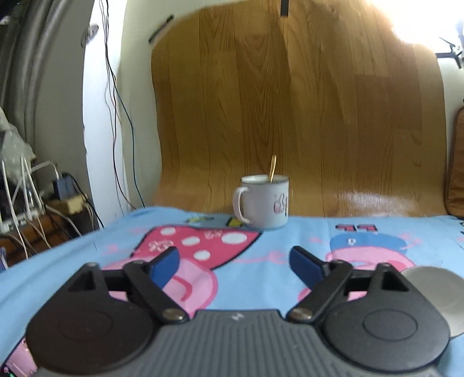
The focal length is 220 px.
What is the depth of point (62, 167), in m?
0.50
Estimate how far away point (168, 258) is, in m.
0.12
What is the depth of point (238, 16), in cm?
39.4
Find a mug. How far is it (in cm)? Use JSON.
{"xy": [264, 199], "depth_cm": 36.7}
